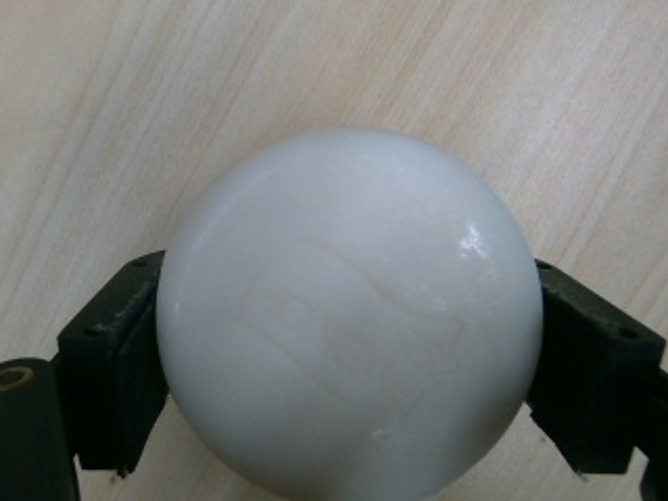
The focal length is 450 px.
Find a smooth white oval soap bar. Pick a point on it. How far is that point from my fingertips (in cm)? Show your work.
Where the fingertips would meet: pixel (333, 280), depth ≈ 11.4 cm
Smooth white oval soap bar: pixel (351, 314), depth ≈ 6.9 cm
Forward = object depth - fingertip depth = 6.9 - 11.4 = -4.5 cm
Right of the fingertips ≈ -0.1 cm
Down from the fingertips ≈ 0.2 cm
Straight-line distance = sqrt(forward^2 + right^2 + down^2) = sqrt((-4.5)^2 + (-0.1)^2 + 0.2^2) = 4.5 cm
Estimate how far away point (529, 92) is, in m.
0.127
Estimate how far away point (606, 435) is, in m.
0.069
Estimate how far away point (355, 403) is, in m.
0.070
